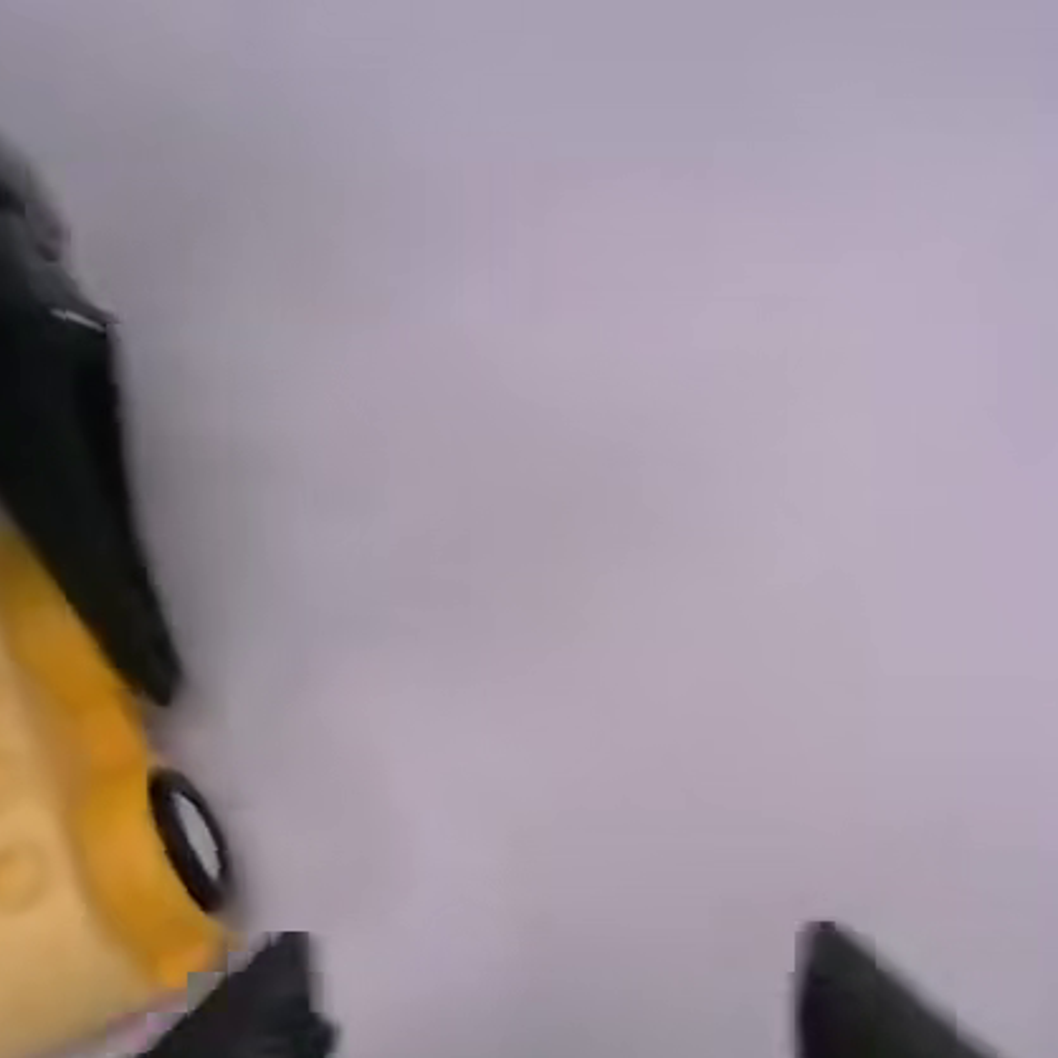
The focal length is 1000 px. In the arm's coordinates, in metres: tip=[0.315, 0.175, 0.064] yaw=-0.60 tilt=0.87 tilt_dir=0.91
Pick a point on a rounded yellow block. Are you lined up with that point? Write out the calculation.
Rounded yellow block: at (13, 912)
Spot straight below the gripper: (528, 1016)
Gap right in the picture ~ -0.081 m
Gap up in the picture ~ 0.014 m
Picture right, in the arm's axes = (cos(yaw), sin(yaw)) = (cos(-0.60), sin(-0.60)) = (0.825, -0.565)
Picture up, in the arm's axes = (-sin(yaw), cos(yaw)) = (0.565, 0.825)
Move = gap right * picture right + gap up * picture up = -0.081 * (0.825, -0.565) + 0.014 * (0.565, 0.825) = (-0.059, 0.057) m
Target = tip + move = (0.315, 0.175) + (-0.059, 0.057) = (0.256, 0.232) m
Distance to move = sqrt((-0.059)**2 + 0.057**2) = 0.082 m
Lined up (within 0.02 m)? 0.082 >= 0.02, so no
